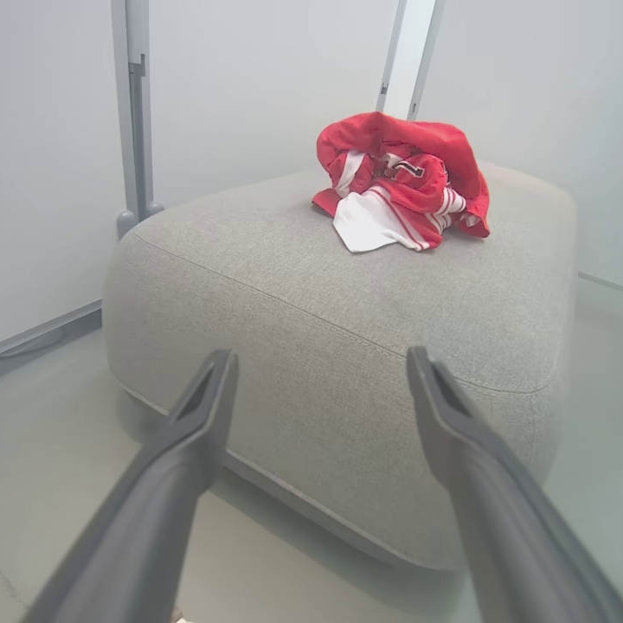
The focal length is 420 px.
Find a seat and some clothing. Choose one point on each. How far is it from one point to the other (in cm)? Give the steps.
Seat: pixel (329, 346), depth ~ 41.2 cm
Clothing: pixel (402, 176), depth ~ 51.8 cm
Difference across the image ~ 22.3 cm
Depth difference = 51.8 - 41.2 = 10.6 cm
Distance = sqrt(difference across the image**2 + depth difference**2) = sqrt(22.3**2 + 10.6**2) = 24.7 cm
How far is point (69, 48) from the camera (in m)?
0.612
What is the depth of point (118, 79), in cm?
70.2
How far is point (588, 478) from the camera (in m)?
0.747
